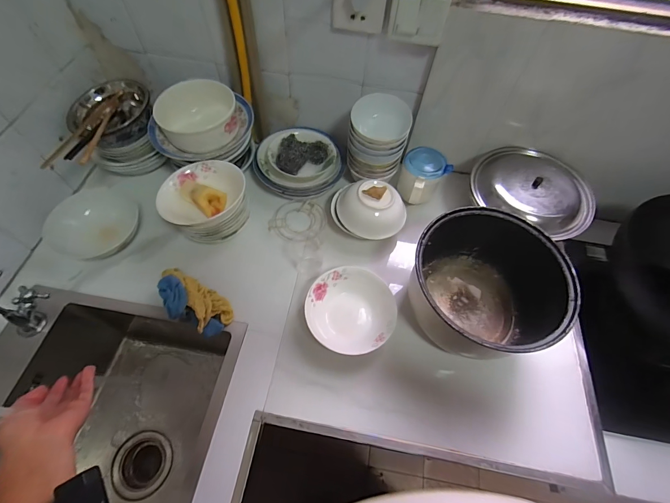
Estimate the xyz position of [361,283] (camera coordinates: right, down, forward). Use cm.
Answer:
(4.8, 5.7, 59.0)

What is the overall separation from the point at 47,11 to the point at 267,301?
2.087 ft

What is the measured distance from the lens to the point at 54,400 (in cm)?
43.2

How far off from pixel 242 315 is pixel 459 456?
41.1 cm

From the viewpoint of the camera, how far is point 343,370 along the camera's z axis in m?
0.565

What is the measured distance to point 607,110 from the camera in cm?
62.5

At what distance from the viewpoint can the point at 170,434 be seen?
65.9 cm

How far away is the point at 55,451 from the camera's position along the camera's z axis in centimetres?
33.7

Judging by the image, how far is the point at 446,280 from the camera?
0.634m

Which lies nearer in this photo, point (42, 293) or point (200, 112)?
point (42, 293)

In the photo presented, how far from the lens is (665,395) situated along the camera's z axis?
584 millimetres

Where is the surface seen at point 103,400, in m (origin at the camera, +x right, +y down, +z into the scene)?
(-0.477, 0.308, 0.681)

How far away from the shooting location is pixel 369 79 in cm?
63.6

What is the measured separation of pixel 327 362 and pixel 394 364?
0.371 ft

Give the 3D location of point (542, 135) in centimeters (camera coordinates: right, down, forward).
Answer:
(42.9, -24.0, 68.5)

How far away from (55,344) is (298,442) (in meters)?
0.976

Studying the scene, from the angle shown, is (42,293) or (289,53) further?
(289,53)

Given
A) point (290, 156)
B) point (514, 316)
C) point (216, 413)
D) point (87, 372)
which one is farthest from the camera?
point (290, 156)

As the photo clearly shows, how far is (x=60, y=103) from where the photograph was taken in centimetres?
64.6

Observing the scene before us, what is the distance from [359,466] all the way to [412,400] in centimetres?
88.5

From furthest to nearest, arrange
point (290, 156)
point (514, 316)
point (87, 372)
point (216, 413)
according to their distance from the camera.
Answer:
point (290, 156), point (514, 316), point (216, 413), point (87, 372)

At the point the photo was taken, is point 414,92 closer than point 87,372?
No

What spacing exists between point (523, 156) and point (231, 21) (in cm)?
58.8
